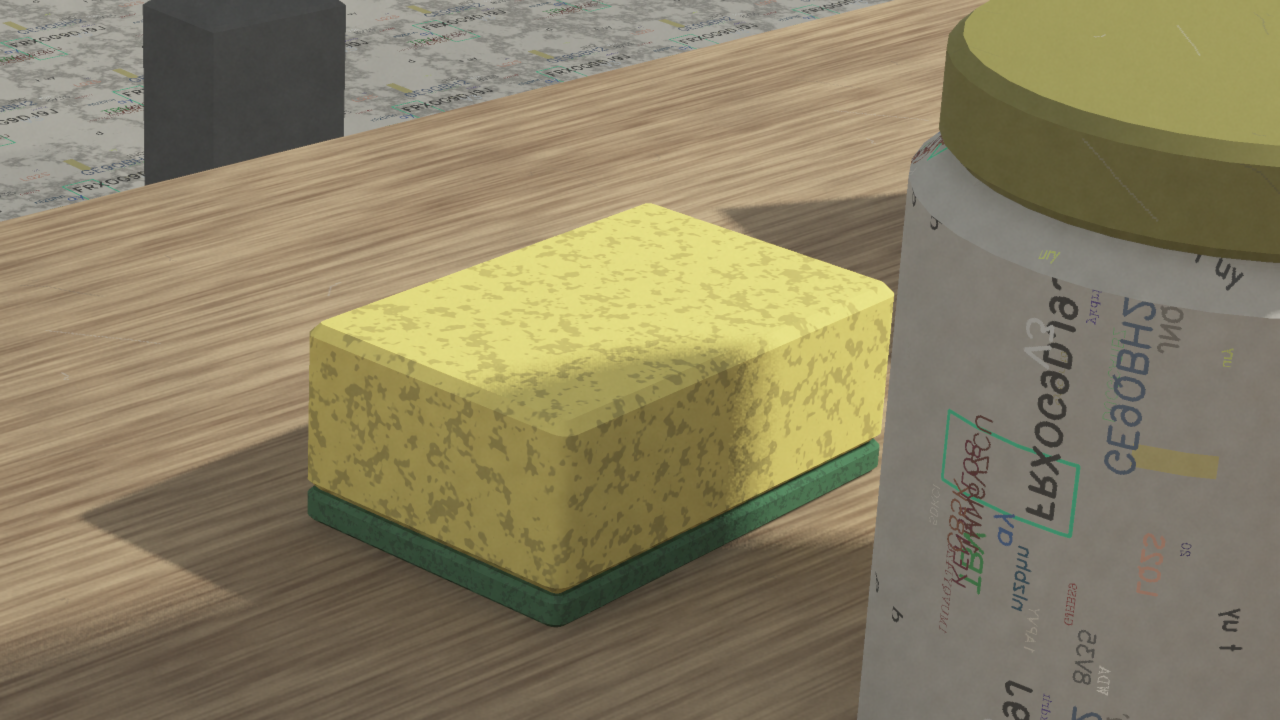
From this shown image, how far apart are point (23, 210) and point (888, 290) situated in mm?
2812

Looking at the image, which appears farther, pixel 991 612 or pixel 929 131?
pixel 929 131

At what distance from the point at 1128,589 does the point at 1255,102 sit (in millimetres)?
63

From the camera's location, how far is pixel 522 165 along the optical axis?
739 millimetres

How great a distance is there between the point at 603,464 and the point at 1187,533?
0.513 ft

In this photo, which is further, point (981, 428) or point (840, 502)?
point (840, 502)

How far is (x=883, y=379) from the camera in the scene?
1.905 feet

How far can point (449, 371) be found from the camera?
20.70 inches

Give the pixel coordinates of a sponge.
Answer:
(595,408)

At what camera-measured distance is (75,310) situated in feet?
2.10

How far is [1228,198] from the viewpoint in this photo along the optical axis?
36.6cm

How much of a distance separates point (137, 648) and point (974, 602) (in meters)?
0.17

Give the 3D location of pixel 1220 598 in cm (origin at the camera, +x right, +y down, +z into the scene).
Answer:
(7.3, 3.0, 38.3)

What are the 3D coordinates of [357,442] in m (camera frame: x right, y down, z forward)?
(-0.050, 0.015, 0.541)

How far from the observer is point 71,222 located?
688 mm

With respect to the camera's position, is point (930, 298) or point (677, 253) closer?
point (930, 298)

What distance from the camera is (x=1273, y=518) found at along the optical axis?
1.241 feet

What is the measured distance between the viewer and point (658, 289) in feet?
1.86
